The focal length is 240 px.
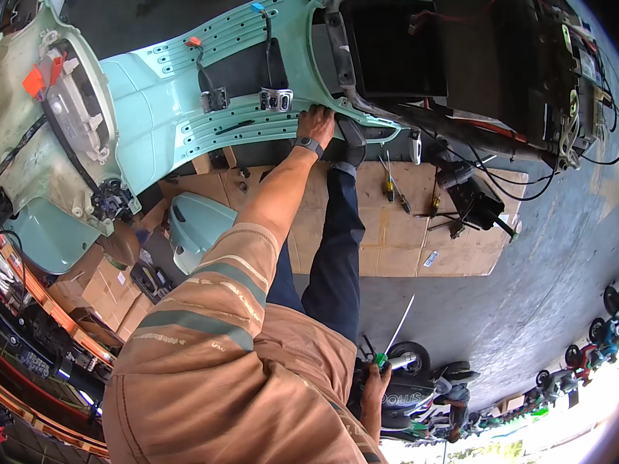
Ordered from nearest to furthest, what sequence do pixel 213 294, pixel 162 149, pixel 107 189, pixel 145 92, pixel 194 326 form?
pixel 194 326
pixel 213 294
pixel 107 189
pixel 145 92
pixel 162 149

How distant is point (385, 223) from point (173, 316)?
3.799 ft

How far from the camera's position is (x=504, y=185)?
0.915 metres

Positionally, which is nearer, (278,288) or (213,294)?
(213,294)

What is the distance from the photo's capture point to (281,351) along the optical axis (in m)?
0.408

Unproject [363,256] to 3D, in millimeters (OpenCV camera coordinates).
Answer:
(312, 140, 1356)

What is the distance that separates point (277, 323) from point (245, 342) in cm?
28.8

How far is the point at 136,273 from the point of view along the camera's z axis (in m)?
1.858

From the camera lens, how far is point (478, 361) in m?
2.271

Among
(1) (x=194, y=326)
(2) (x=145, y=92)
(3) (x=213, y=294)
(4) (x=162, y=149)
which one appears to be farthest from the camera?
(4) (x=162, y=149)

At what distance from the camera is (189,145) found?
637 millimetres

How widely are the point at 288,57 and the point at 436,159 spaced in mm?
745

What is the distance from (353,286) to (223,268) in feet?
1.541

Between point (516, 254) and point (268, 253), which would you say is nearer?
point (268, 253)

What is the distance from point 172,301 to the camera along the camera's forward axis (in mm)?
164

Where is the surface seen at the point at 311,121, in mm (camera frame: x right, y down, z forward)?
(8, -242, 489)

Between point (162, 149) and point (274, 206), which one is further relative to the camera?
point (162, 149)

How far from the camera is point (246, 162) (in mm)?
1117

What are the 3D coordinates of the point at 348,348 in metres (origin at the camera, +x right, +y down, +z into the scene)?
(0.094, 0.269, 0.505)

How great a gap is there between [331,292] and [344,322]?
8.6cm

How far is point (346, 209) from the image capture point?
2.700 feet

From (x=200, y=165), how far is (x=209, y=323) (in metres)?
1.083

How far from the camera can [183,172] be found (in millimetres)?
1169
